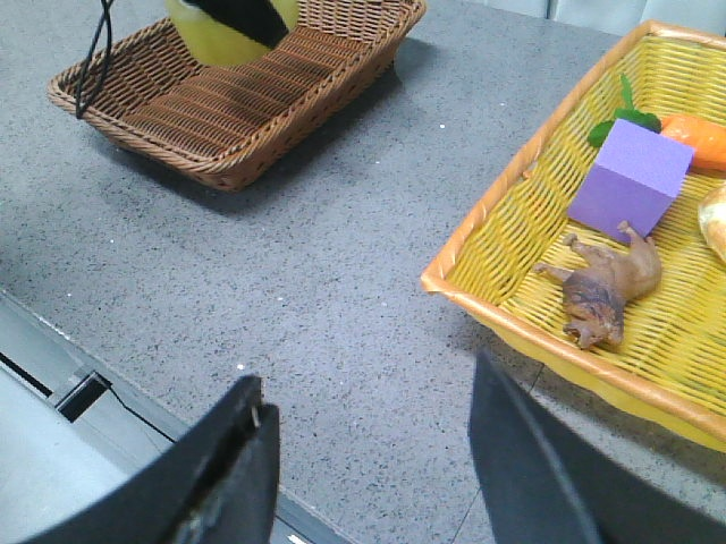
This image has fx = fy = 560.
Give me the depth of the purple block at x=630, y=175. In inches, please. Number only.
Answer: 15.5
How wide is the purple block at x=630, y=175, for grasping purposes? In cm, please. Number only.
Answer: 5.7
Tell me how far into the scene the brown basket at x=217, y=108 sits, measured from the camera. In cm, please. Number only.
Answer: 58.5
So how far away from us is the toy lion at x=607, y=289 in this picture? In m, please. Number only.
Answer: 0.363
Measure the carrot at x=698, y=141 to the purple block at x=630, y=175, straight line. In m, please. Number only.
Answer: 0.107
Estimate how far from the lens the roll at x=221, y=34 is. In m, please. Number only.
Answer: 0.464
